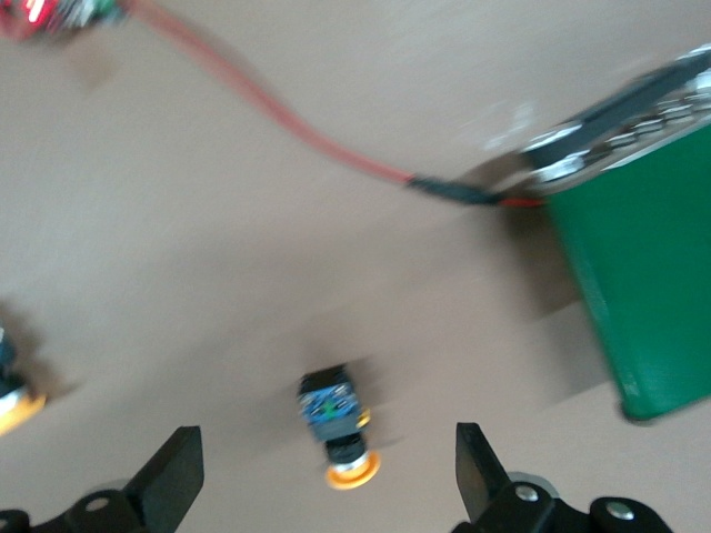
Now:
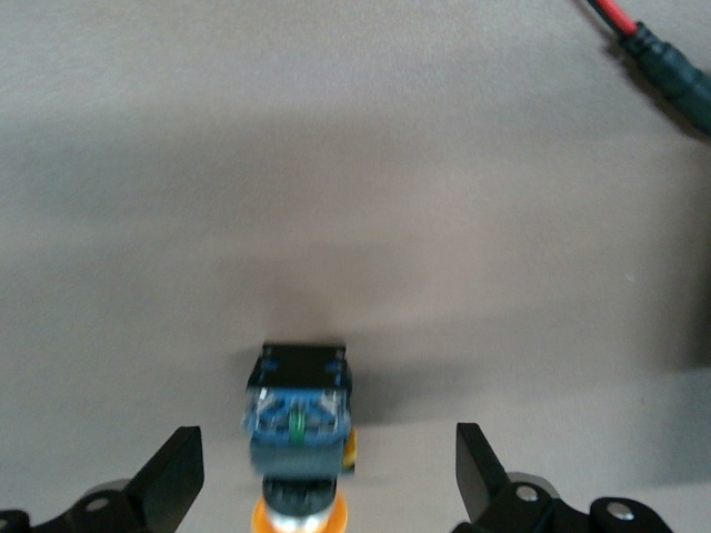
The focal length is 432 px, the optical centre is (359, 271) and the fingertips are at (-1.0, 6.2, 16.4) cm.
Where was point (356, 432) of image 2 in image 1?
[370, 411]
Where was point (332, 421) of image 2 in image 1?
[344, 400]
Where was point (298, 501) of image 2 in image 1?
[344, 452]
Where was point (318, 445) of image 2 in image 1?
[342, 415]
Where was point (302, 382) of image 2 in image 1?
[324, 384]
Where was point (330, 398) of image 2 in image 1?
[341, 388]
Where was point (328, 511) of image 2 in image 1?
[365, 457]
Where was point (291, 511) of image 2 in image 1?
[343, 459]
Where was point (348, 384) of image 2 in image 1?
[349, 380]
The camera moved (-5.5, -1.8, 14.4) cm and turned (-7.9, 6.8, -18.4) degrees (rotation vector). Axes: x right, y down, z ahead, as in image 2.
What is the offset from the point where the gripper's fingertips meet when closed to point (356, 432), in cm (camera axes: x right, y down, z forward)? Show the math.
Match in image 1: (370, 411)
Lens distortion: small
Corrected for the turn = (370, 411) rotated by (7.9, -6.8, 18.4) degrees = (285, 338)
Parallax in y = 338 - 432 = -94 px
Pixels from centre = 338 - 271 = 67 px
Depth = (focal length · move down - pixels from centre · move ahead) / parallax = (432 · (-1.8) - 67 · 14.4) / (-94) = (-777.6 - 964.8) / (-94) = -1742.4 / (-94) = 18.5 cm
Right of the camera = (x - centre x) · depth / focal length = (356 - 359) · 18.5 / 432 = -0.1 cm
Down from the camera = (y - centre y) · depth / focal length = (432 - 271) · 18.5 / 432 = 6.9 cm
From the fingertips = (right, down, depth) - fingertips = (-0.1, 6.9, 18.5) - (-1.0, 6.2, 16.4) = (0.9, 0.7, 2.1) cm
Between the fingers? no
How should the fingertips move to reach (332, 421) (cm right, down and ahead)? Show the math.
Match in image 1: (344, 400)
Lens distortion: small
Corrected for the turn = (344, 400) rotated by (7.9, -6.8, 18.4) degrees = (264, 321)
Parallax in y = 321 - 421 = -100 px
Pixels from centre = 321 - 271 = 50 px
Depth = (focal length · move down - pixels from centre · move ahead) / parallax = (432 · (-1.8) - 50 · 14.4) / (-100) = (-777.6 - 720) / (-100) = -1497.6 / (-100) = 15.0 cm
Right of the camera = (x - centre x) · depth / focal length = (332 - 359) · 15.0 / 432 = -0.9 cm
Down from the camera = (y - centre y) · depth / focal length = (421 - 271) · 15.0 / 432 = 5.2 cm
From the fingertips = (right, down, depth) - fingertips = (-0.9, 5.2, 15.0) - (-1.0, 6.2, 16.4) = (0.1, -1.0, -1.4) cm
Between the fingers? maybe
